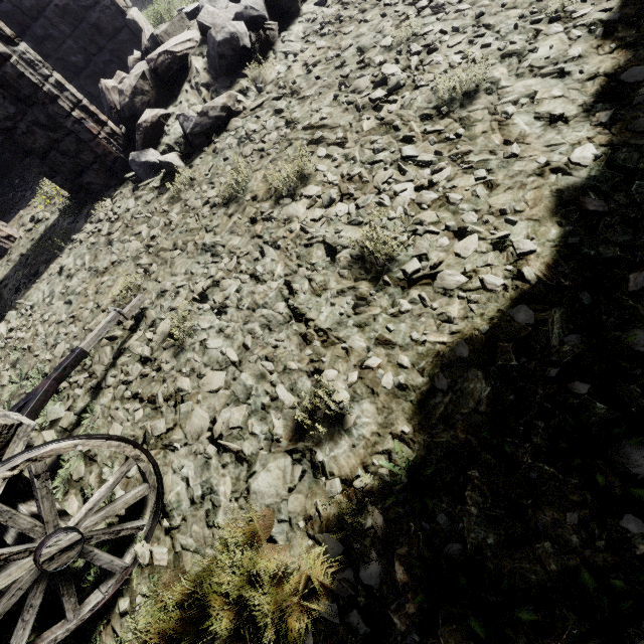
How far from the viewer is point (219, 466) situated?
2.29 m

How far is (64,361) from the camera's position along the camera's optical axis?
9.09ft

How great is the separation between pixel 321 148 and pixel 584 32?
2.25 meters

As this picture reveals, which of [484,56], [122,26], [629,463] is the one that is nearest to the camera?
[629,463]

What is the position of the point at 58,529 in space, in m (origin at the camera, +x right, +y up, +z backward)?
(-1.51, -1.19, -1.84)

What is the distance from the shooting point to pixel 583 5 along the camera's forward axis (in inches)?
104

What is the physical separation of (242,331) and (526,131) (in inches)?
105

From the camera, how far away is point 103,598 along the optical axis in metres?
2.09

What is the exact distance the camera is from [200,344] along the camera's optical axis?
285 cm

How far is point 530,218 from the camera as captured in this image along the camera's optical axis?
2080mm

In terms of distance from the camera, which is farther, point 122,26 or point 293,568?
point 122,26

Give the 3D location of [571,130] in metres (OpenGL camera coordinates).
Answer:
(1.72, 1.32, -2.22)

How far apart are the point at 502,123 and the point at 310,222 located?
168cm

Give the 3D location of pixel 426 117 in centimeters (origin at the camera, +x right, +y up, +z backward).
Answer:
(92, 182, -286)

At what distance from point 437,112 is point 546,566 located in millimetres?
3238

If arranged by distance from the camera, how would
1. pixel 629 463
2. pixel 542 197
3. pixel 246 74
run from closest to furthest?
pixel 629 463
pixel 542 197
pixel 246 74

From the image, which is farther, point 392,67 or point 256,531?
point 392,67

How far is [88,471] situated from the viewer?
9.22ft

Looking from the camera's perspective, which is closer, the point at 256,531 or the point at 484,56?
the point at 256,531

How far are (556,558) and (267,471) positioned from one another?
1567 millimetres

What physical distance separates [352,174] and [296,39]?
10.2 feet

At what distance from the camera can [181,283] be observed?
10.8 ft

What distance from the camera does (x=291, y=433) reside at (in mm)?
2168
